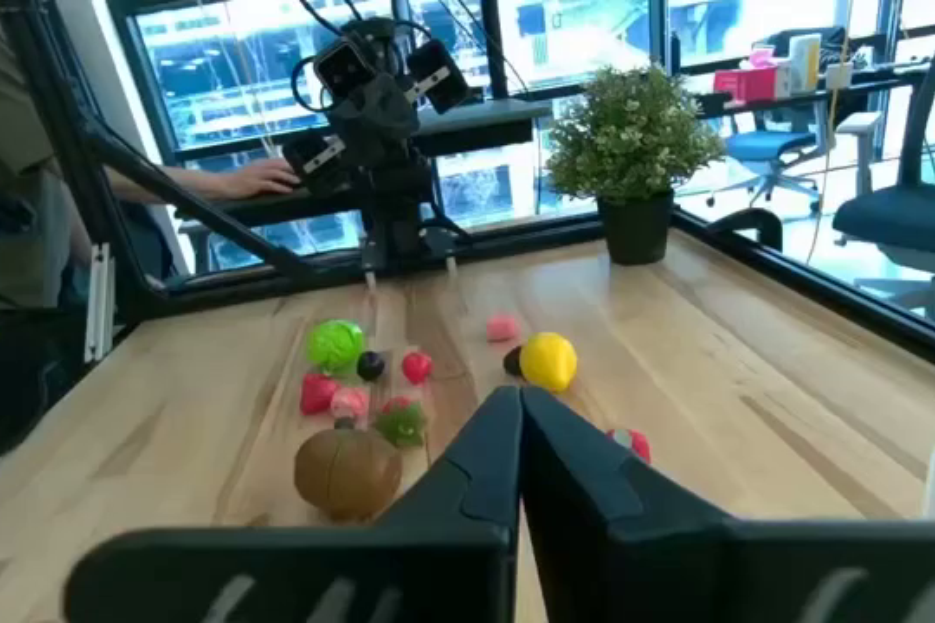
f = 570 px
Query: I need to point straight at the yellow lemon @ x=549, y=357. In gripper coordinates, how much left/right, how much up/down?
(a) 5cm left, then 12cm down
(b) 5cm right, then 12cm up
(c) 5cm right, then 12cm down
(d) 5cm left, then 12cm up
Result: (c) 5cm right, then 12cm down
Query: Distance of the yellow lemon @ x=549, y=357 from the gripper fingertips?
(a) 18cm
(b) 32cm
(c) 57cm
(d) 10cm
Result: (b) 32cm
